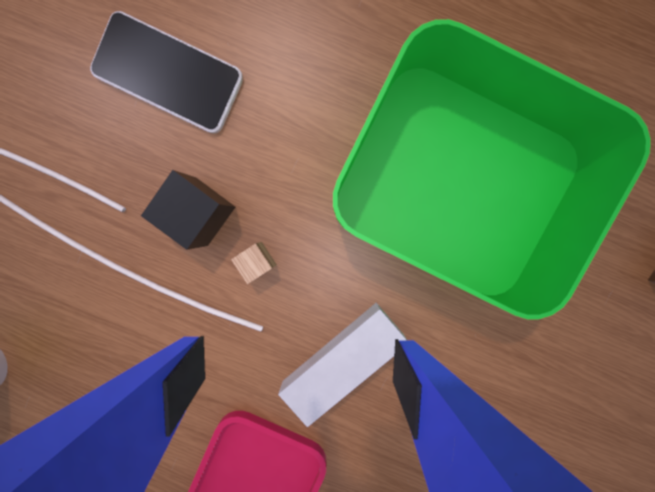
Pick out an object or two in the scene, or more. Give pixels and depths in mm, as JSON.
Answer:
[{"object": "cube", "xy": [254, 261], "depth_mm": 318}, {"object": "block", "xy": [341, 364], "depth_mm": 323}, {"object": "bin", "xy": [489, 169], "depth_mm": 331}, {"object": "phone", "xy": [166, 72], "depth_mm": 327}]

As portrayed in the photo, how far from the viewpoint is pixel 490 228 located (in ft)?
1.10

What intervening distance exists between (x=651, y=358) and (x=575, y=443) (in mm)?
117

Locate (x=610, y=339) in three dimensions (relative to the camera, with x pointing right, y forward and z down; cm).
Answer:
(29.1, 34.3, 9.6)

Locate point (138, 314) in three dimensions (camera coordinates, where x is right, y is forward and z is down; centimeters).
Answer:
(-20.0, 35.3, 7.3)

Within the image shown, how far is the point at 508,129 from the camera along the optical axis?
12.92 inches

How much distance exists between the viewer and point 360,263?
0.34 meters

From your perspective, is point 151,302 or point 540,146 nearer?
point 540,146

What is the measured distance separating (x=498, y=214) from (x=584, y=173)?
0.08 meters

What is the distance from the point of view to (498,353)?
0.35 metres

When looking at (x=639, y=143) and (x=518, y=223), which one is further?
(x=518, y=223)

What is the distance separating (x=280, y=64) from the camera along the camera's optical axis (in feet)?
1.09

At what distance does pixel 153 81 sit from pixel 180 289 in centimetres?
20.8

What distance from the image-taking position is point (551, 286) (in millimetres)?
287

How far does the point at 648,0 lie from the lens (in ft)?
1.05

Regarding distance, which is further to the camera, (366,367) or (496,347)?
(496,347)

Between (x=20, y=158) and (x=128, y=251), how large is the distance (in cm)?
14.2

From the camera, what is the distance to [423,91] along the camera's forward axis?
12.90 inches
